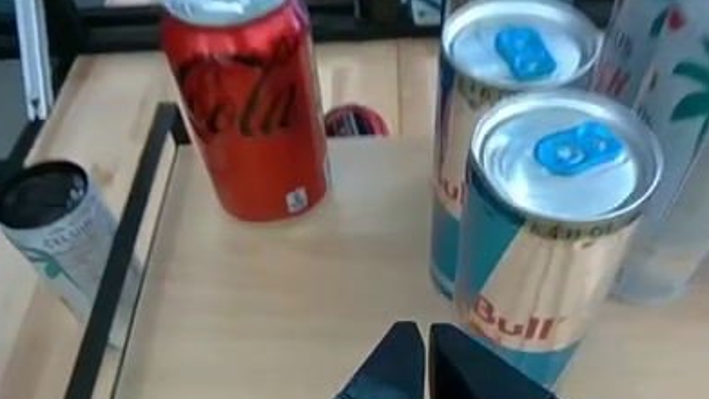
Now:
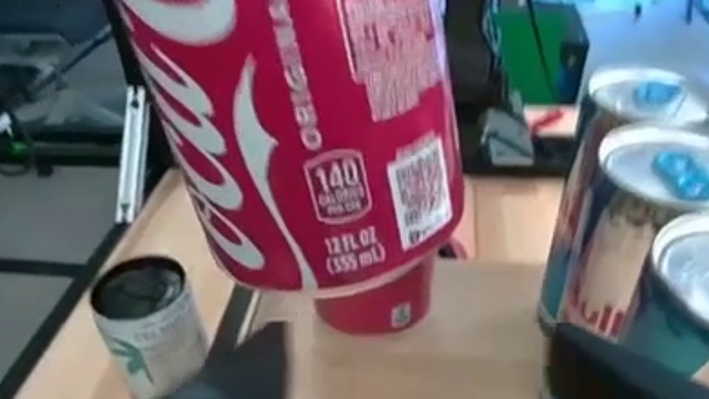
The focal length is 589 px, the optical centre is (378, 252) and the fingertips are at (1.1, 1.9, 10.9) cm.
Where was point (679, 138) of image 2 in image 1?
[529, 9]
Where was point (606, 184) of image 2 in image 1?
[448, 67]
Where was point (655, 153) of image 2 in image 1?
[499, 29]
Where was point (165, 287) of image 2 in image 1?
[69, 191]
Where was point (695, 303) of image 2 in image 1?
[505, 186]
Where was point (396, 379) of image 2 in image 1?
[295, 263]
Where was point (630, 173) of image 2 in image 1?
[471, 53]
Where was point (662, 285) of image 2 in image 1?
[478, 172]
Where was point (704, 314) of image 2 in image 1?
[509, 197]
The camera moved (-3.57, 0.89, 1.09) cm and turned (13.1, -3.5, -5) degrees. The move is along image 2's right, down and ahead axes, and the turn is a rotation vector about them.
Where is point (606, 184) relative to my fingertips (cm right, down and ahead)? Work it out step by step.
Same point in image 1: (448, 67)
Lens distortion: small
Without the rotation = (448, 67) rotated by (-13.1, 3.5, 5) degrees = (491, 214)
Shift in x = 491 - 606 = -115 px
Pixels from centre = 491 - 378 = 113 px
Depth = (focal length × move right - pixels from centre × move ahead) / shift = (589 × (-3.57) - 113 × 1.09) / (-115) = (-2102.73 - 123.17) / (-115) = -2225.9 / (-115) = 19.4 cm
Right of the camera = (x - centre x) × depth / focal length = (606 - 378) × 19.4 / 589 = 7.5 cm
Down from the camera = (y - centre y) × depth / focal length = (184 - 252) × 19.4 / 589 = -2.2 cm
From the fingertips = (right, down, depth) - fingertips = (7.5, -2.2, 19.4) - (1.1, 1.9, 10.9) = (6.4, -4.1, 8.5) cm
Between the fingers? no
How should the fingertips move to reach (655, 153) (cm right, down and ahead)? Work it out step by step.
Same point in image 1: (499, 29)
Lens distortion: small
Without the rotation = (499, 29) rotated by (-13.1, 3.5, 5) degrees = (542, 183)
Shift in x = 542 - 655 = -113 px
Pixels from centre = 542 - 378 = 164 px
Depth = (focal length × move right - pixels from centre × move ahead) / shift = (589 × (-3.57) - 164 × 1.09) / (-113) = (-2102.73 - 178.76) / (-113) = -2281.49 / (-113) = 20.2 cm
Right of the camera = (x - centre x) × depth / focal length = (655 - 378) × 20.2 / 589 = 9.5 cm
Down from the camera = (y - centre y) × depth / focal length = (153 - 252) × 20.2 / 589 = -3.4 cm
From the fingertips = (right, down, depth) - fingertips = (9.5, -3.4, 20.2) - (1.1, 1.9, 10.9) = (8.4, -5.3, 9.3) cm
Between the fingers? no
